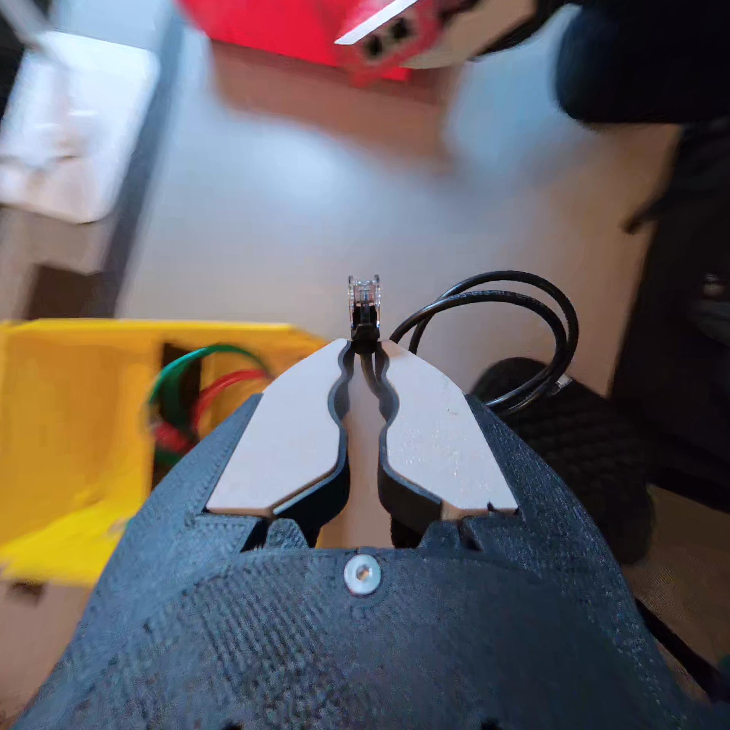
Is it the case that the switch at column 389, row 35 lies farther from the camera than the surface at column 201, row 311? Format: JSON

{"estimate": false}

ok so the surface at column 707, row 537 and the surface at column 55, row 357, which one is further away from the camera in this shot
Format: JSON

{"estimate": "surface at column 707, row 537"}

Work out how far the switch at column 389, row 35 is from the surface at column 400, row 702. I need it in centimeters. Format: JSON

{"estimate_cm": 27.0}

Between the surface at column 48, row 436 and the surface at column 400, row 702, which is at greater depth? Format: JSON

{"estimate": "surface at column 48, row 436"}

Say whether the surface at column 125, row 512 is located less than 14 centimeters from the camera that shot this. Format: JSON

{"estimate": false}

